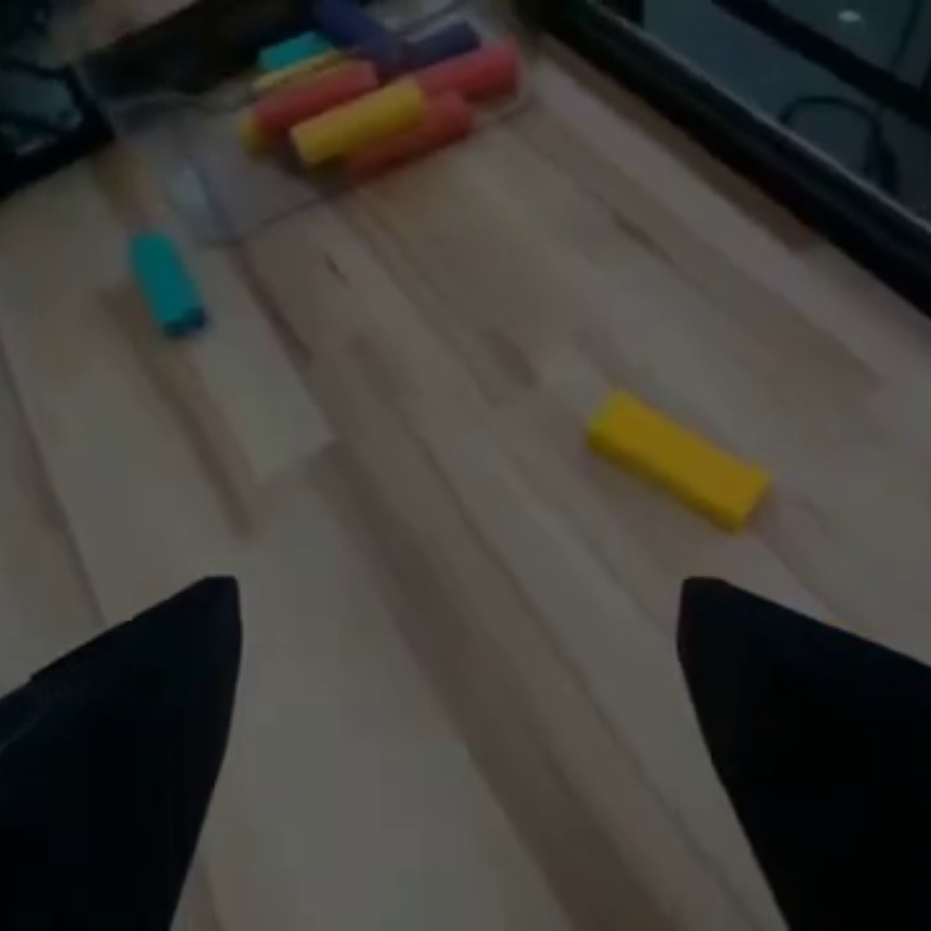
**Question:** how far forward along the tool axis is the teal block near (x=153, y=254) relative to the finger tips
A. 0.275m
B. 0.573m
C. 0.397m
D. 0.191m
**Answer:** C.

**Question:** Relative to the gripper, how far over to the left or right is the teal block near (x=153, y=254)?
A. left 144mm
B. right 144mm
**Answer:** A.

